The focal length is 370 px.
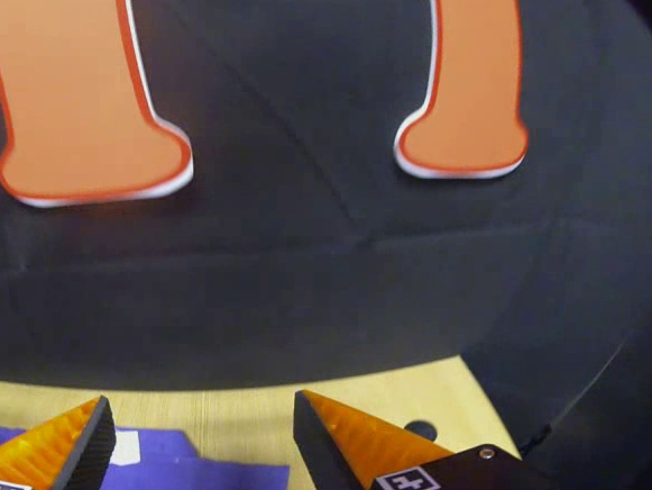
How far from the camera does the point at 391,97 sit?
0.257m

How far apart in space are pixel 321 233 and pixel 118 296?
0.206 m

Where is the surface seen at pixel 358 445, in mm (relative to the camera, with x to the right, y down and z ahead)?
(16, 70, 99)

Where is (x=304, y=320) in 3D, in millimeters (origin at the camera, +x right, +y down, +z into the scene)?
(-21, 94, 393)

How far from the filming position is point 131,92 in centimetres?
19.3

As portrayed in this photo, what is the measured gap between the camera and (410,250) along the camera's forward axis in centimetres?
36.3

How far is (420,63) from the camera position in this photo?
24.5cm

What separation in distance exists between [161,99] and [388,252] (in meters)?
0.255

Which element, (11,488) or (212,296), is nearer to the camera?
(11,488)

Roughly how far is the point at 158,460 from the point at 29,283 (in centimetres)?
30.2

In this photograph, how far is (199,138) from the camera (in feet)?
0.759

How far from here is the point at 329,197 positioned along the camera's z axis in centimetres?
29.6

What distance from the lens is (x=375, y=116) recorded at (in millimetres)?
263

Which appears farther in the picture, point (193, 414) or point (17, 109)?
point (193, 414)

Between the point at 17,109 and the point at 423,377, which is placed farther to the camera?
the point at 423,377

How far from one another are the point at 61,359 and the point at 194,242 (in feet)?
0.950

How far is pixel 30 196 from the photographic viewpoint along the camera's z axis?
0.206 m

